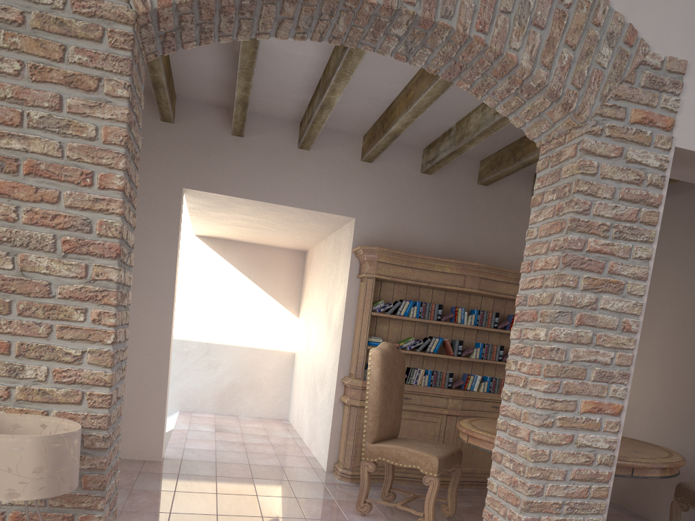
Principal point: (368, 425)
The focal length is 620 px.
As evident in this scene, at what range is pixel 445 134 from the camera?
4.79 m

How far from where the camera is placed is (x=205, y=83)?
4.41 m

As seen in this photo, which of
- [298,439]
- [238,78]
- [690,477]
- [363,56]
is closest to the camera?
[363,56]

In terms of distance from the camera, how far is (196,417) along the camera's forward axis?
25.1ft

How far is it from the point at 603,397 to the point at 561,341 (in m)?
0.34

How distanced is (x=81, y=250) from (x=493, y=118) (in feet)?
9.42

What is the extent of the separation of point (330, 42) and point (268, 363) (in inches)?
227

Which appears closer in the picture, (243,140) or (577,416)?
(577,416)

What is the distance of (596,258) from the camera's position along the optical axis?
267 cm

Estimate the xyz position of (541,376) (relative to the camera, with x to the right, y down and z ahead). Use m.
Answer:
(0.77, -0.21, 2.75)

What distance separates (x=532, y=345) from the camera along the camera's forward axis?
9.35 ft

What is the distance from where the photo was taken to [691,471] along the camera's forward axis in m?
4.88

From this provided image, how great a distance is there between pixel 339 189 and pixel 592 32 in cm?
296

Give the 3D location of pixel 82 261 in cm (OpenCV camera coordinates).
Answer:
(-102, -58, 219)

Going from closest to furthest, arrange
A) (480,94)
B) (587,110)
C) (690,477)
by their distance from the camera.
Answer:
(587,110) < (480,94) < (690,477)

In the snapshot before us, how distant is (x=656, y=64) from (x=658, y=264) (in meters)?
3.17

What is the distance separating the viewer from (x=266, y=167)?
502 centimetres

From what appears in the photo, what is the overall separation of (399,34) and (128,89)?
1.10 metres

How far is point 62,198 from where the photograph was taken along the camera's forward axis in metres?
2.14

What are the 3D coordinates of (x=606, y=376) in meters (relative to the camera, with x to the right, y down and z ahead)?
(1.07, -0.22, 2.78)

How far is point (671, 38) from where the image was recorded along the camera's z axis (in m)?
2.59

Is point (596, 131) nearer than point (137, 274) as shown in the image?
Yes

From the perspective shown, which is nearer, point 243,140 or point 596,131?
point 596,131
